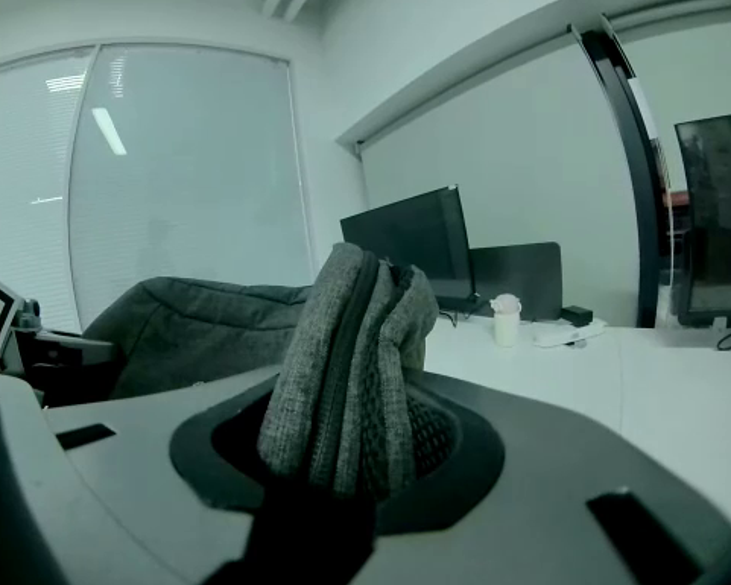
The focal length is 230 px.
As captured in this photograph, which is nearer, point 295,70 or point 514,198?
point 514,198

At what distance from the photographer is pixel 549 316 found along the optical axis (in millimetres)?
648

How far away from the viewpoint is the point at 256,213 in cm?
103.9

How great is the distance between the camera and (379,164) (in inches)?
48.21

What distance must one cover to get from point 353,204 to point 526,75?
3.609 ft

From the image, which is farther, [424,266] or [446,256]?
[424,266]

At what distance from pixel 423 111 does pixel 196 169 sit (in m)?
1.152

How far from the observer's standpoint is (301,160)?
1133mm

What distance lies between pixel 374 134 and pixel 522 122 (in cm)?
82.5

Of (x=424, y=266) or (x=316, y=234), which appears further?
(x=316, y=234)

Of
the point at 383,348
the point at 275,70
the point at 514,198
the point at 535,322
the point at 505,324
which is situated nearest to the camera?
the point at 383,348

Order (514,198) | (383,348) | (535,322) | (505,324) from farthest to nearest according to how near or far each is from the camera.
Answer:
(514,198)
(535,322)
(505,324)
(383,348)

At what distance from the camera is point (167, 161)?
723 mm

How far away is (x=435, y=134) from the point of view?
916 mm

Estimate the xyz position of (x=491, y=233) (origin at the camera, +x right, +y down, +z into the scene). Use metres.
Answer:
(0.532, -0.233, 0.887)

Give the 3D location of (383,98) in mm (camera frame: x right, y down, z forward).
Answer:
(111, -937, 882)

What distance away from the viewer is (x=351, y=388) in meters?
0.083

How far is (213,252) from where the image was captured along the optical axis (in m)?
0.932

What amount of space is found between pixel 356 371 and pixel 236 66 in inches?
64.63

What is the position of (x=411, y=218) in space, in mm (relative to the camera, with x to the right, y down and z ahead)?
(161, -254, 764)

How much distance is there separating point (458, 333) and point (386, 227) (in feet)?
1.522

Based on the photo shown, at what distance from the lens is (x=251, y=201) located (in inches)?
39.91

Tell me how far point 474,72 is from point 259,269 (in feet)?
4.508
